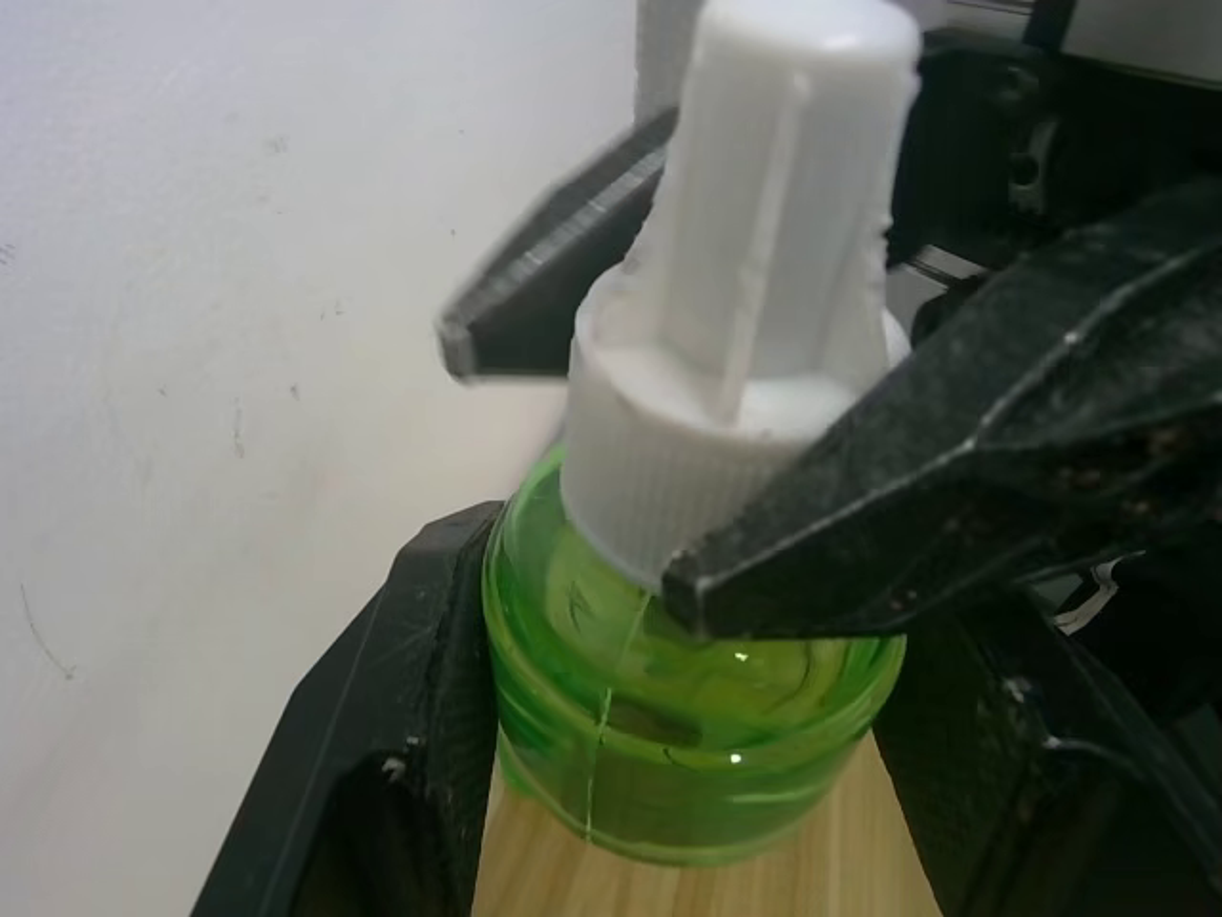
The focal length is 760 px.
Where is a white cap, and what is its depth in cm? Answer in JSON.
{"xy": [736, 333], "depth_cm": 5.5}
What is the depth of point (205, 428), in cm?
30.5
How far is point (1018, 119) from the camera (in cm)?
9.7
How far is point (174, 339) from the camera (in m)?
0.284
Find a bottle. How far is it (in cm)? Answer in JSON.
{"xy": [680, 749], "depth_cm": 6.5}
